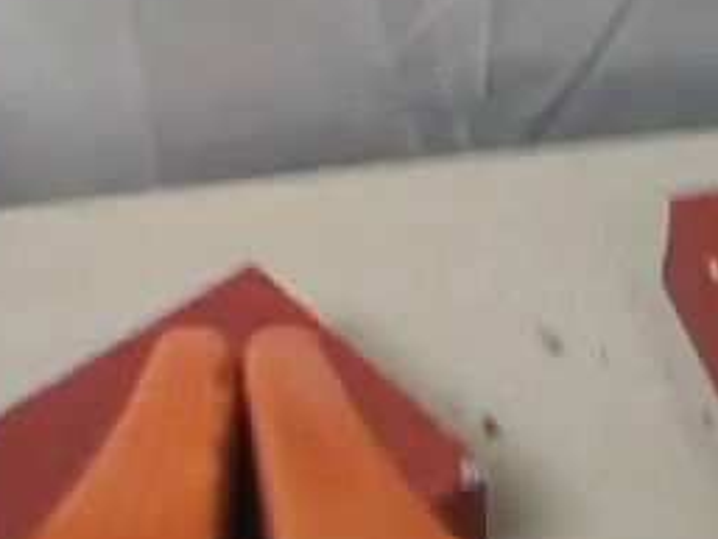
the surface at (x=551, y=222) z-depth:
59 cm
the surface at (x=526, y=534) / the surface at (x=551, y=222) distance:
15 cm
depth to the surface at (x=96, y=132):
63 cm
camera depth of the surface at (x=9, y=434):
46 cm
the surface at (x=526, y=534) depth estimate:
48 cm
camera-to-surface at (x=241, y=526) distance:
10 cm
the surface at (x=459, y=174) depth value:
61 cm
